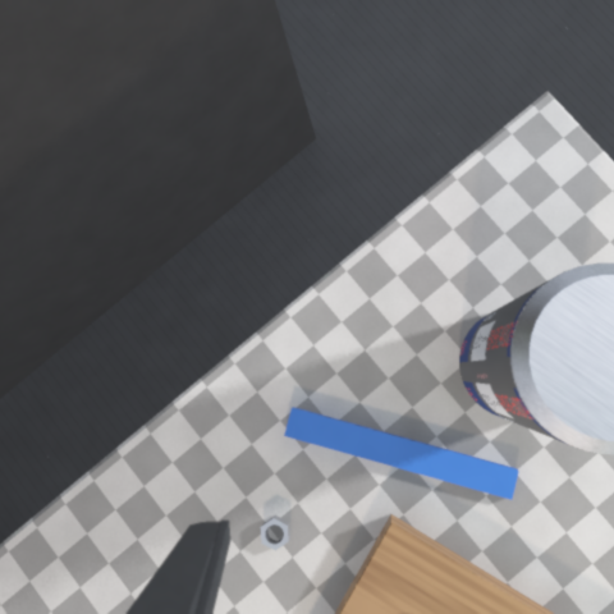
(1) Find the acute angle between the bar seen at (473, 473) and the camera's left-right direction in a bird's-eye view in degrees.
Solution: 15
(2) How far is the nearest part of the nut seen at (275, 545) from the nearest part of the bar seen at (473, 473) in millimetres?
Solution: 38
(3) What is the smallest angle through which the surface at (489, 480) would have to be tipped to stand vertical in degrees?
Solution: 90
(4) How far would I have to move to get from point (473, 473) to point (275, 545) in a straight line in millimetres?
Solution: 99
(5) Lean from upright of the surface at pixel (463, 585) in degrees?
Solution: 90
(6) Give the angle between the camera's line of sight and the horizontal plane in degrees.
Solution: 81
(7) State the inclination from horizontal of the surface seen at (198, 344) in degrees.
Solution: 0
